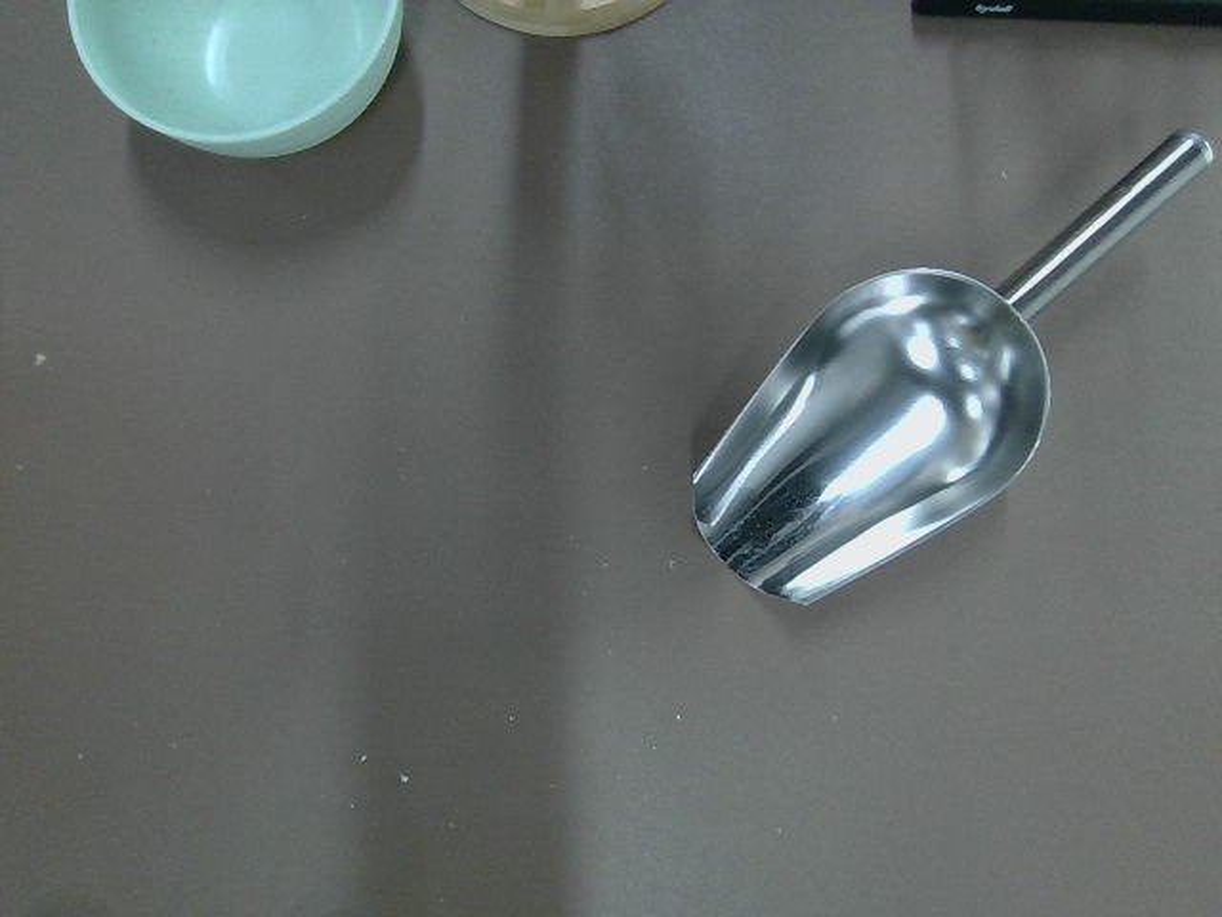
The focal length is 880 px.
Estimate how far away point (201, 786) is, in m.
0.374
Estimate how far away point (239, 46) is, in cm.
39.7
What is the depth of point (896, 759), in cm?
36.5
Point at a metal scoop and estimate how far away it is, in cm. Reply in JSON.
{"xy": [902, 411], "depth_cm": 35.4}
